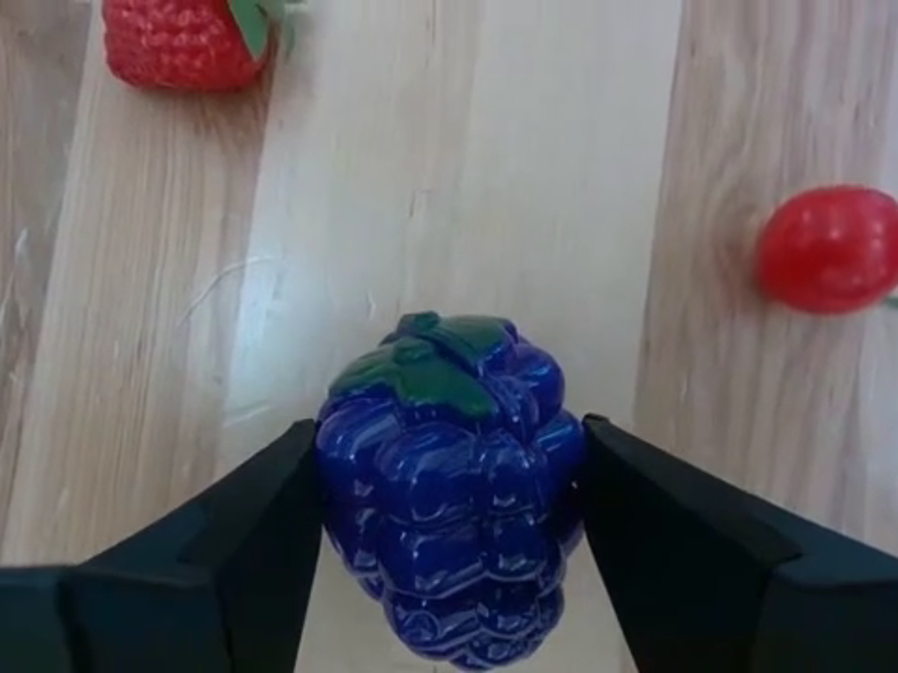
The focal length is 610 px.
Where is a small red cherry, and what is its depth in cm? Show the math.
Position in the image: (831, 247)
Edge pixels: (865, 187), (868, 304)
Size in pixels = √((868 − 865)² + (304 − 187)²) = 117 px
Real size ≈ 2.2 cm
Depth = focal length × real size / size in pixels = 610 × 2.2 / 117 = 11.5 cm
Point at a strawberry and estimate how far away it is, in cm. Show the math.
Position in the image: (186, 40)
Edge pixels: (105, 46), (270, 46)
Size in pixels = 270 − 105 = 165 px
Real size ≈ 3.2 cm
Depth = focal length × real size / size in pixels = 610 × 3.2 / 165 = 11.8 cm
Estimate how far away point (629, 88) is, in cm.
13.2
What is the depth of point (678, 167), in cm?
13.1
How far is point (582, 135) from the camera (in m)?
0.132
